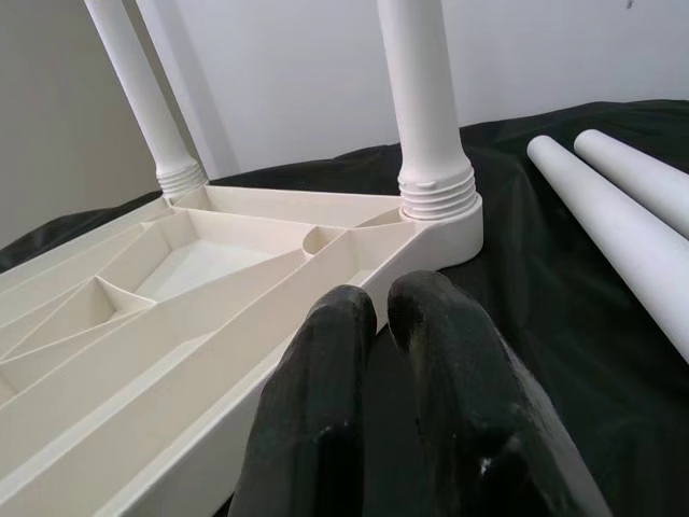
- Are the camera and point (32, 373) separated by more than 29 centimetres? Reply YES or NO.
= NO.
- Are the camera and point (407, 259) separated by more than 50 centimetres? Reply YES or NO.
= NO.
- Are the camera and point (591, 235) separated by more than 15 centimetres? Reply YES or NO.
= YES.
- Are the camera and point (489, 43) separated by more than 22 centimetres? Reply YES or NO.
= YES.
